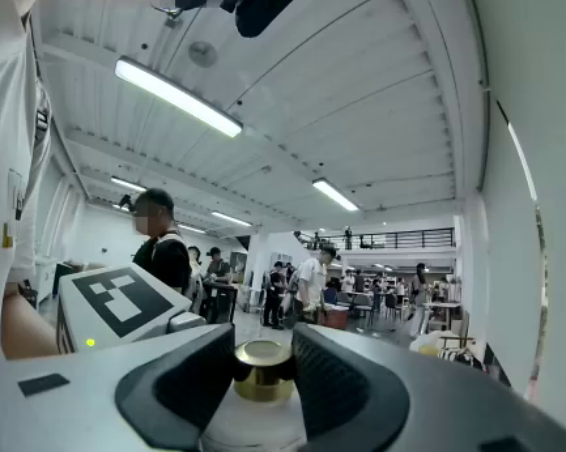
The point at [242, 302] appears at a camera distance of 5514 millimetres.
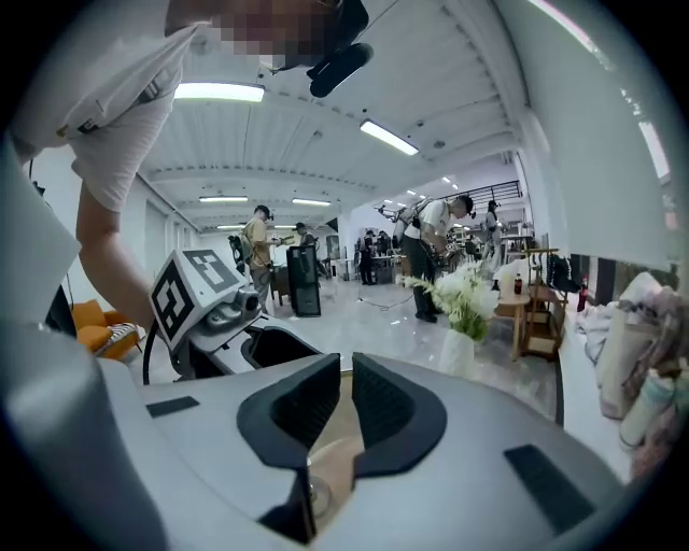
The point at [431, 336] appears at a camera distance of 1480 millimetres.
